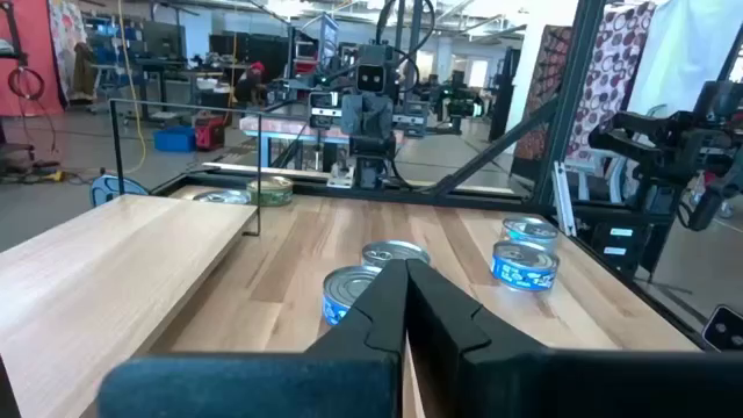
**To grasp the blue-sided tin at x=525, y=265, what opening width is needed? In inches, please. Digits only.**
3

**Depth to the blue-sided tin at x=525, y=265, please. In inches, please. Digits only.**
19

